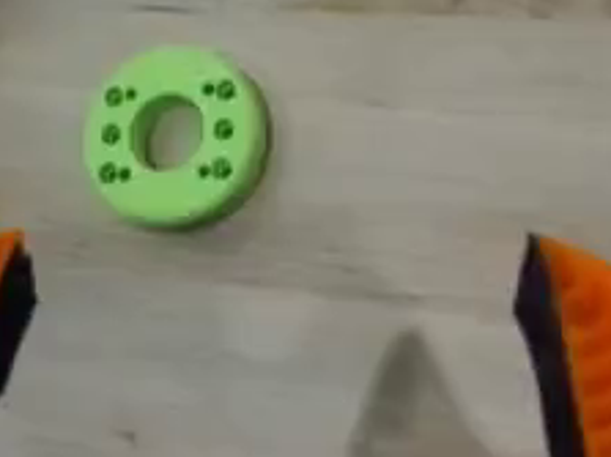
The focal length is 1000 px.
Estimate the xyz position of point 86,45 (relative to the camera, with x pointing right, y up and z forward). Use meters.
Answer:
(-0.115, 0.096, 0.515)

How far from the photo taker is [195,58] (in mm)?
477

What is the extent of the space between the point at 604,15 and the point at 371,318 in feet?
0.565

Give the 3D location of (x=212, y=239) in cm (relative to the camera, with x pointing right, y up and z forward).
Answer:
(-4.5, -0.5, 48.0)

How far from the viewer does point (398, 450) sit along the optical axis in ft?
1.454

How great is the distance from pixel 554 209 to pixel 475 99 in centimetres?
6.2

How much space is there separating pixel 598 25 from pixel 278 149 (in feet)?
0.512

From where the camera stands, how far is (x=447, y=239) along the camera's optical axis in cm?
45.4

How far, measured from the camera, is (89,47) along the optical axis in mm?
515

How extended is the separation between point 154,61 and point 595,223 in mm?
217

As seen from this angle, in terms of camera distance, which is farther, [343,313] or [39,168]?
[39,168]

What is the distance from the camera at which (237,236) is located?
0.477 meters

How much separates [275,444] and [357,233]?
0.337 ft

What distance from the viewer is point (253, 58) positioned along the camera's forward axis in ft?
1.615

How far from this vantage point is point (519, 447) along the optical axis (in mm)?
432

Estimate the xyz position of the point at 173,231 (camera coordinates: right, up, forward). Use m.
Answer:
(-0.064, -0.001, 0.485)

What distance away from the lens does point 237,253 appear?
476 millimetres

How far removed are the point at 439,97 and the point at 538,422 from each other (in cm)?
15.1

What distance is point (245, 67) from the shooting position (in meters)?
0.492
